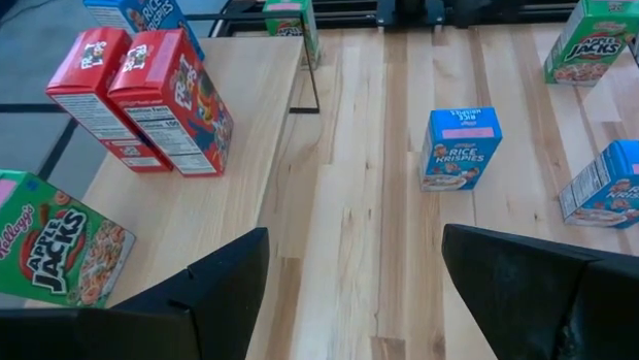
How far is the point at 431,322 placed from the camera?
1.249 feet

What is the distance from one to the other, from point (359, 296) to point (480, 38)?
1.700 ft

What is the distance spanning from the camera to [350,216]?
463 mm

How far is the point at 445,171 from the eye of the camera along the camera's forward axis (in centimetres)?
42.0

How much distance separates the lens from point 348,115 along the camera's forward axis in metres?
0.557

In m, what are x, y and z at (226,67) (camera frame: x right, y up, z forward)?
(-0.120, 0.144, 0.430)

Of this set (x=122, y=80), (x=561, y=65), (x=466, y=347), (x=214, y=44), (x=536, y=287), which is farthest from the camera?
(x=561, y=65)

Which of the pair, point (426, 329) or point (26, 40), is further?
point (26, 40)

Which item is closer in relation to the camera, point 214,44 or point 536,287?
point 536,287

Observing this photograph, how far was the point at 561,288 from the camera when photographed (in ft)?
0.201

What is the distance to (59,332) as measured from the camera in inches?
1.39

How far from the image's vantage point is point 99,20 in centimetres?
32.7

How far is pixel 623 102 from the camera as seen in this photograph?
0.499 meters

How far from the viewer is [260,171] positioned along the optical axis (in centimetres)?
34.2

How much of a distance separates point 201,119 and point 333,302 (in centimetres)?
26.1

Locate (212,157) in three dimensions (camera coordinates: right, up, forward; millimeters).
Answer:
(-103, 22, 323)

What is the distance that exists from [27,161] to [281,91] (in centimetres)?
190.9

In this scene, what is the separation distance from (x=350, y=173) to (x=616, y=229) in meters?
0.344

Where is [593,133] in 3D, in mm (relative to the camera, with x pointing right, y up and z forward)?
(400, 68, 478)

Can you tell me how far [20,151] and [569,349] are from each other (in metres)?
2.300

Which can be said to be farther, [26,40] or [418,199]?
[26,40]

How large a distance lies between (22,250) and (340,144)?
0.398 meters

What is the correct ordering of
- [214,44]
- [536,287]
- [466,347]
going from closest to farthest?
[536,287] < [466,347] < [214,44]
